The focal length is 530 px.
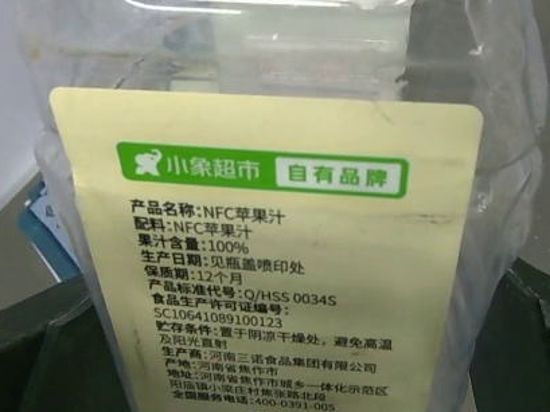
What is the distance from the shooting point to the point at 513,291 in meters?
0.096

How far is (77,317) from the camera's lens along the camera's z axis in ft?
0.299

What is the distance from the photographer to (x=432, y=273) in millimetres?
76

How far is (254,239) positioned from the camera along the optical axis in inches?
2.98

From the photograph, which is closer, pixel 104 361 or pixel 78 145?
pixel 78 145

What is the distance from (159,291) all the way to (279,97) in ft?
0.122

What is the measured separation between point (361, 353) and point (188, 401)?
0.108 feet

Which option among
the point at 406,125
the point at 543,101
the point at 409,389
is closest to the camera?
the point at 406,125

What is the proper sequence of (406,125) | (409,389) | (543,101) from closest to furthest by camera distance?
(406,125) < (409,389) < (543,101)

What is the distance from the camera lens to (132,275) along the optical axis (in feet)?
0.273

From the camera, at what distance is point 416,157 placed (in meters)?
0.067

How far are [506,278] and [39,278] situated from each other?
0.623 m

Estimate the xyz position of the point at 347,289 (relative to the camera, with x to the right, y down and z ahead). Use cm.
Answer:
(1.1, 1.2, 7.9)

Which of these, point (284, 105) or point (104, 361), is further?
point (104, 361)

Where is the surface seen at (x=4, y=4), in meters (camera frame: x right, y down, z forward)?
(-0.304, -0.227, 0.595)

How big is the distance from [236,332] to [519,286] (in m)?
0.053

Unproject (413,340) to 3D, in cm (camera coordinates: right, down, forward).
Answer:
(2.2, 2.1, 8.3)

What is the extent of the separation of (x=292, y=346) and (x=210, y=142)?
0.120ft

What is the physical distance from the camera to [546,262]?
0.418 meters

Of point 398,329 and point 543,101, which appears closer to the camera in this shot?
point 398,329

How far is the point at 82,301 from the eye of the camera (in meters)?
0.097

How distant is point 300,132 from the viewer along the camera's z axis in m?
0.067

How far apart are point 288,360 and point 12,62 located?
0.665 m
